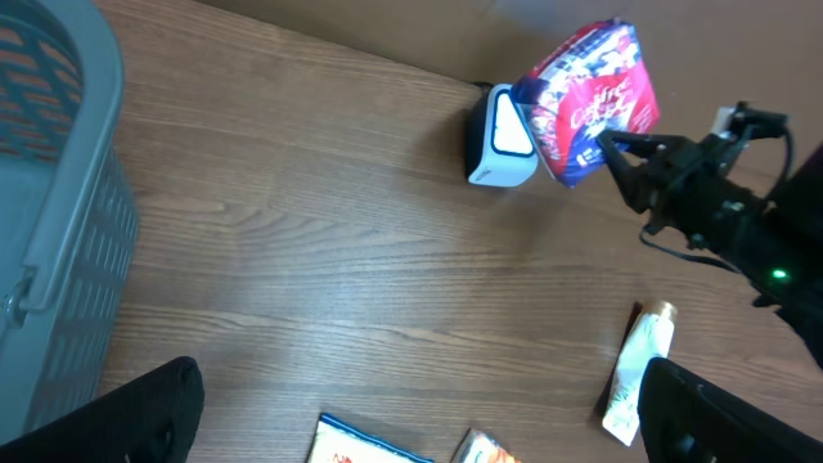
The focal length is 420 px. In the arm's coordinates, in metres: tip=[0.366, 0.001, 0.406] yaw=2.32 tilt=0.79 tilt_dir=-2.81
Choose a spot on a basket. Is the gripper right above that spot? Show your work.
Basket: at (67, 199)
Going straight down, the gripper lands at: (274, 346)
Gap right in the picture ≈ -0.122 m
Gap up in the picture ≈ 0.073 m
Picture right, in the arm's axes = (cos(yaw), sin(yaw)) = (cos(2.32), sin(2.32)) = (-0.681, 0.732)
Picture up, in the arm's axes = (-sin(yaw), cos(yaw)) = (-0.732, -0.681)
Move = gap right × picture right + gap up × picture up = -0.122 × (-0.681, 0.732) + 0.073 × (-0.732, -0.681) = (0.030, -0.139) m
New position = tip + move = (0.366, 0.001) + (0.030, -0.139) = (0.396, -0.138) m
Distance to move = √(0.030² + (-0.139)²) = 0.142 m
Lined up (within 0.02 m)? 0.142 ≥ 0.02, so no
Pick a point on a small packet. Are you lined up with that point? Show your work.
Small packet: at (584, 94)
Going straight down, the gripper lands at: (274, 346)
Gap right in the picture ≈ 0.265 m
Gap up in the picture ≈ 0.252 m
Picture right, in the arm's axes = (cos(yaw), sin(yaw)) = (cos(2.32), sin(2.32)) = (-0.681, 0.732)
Picture up, in the arm's axes = (-sin(yaw), cos(yaw)) = (-0.732, -0.681)
Move = gap right × picture right + gap up × picture up = 0.265 × (-0.681, 0.732) + 0.252 × (-0.732, -0.681) = (-0.365, 0.022) m
New position = tip + move = (0.366, 0.001) + (-0.365, 0.022) = (0.001, 0.023) m
Distance to move = √((-0.365)² + 0.022²) = 0.366 m
Lined up (within 0.02 m)? 0.366 ≥ 0.02, so no
